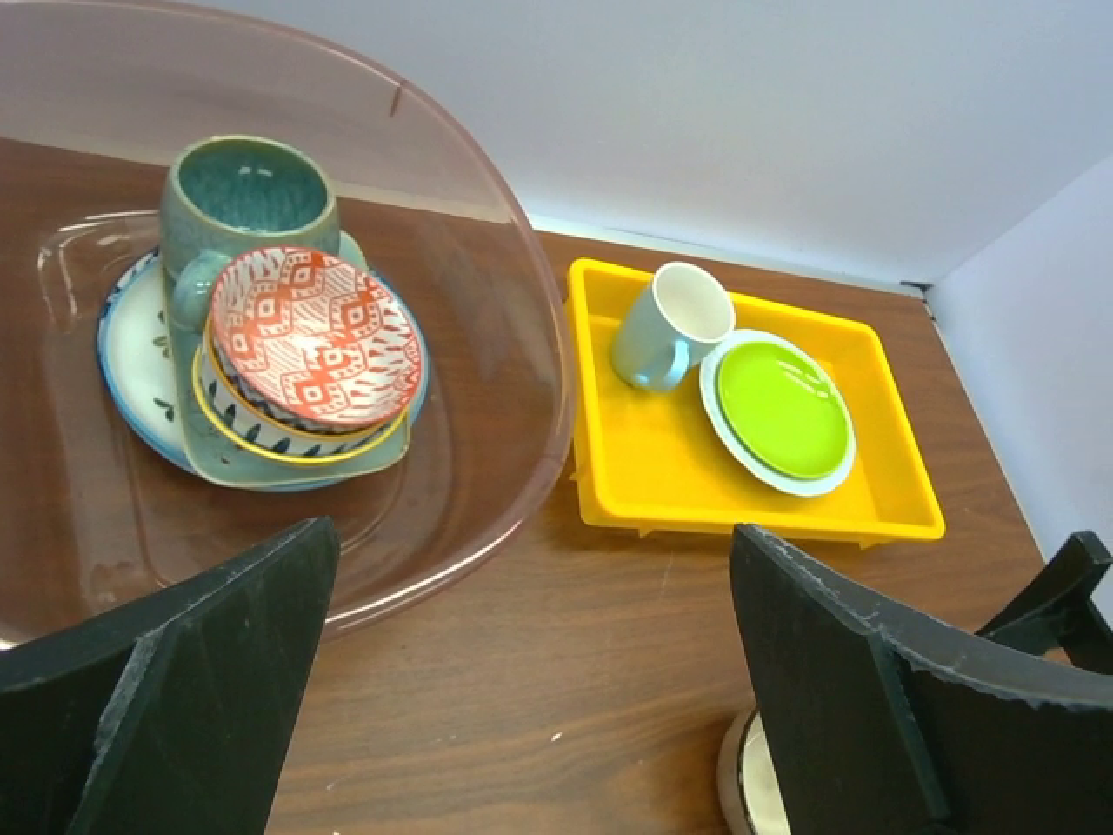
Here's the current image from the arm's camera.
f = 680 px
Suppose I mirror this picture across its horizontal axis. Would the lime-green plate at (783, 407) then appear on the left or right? right
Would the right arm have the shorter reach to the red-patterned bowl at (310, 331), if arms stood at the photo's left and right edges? no
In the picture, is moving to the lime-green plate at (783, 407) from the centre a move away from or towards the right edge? towards
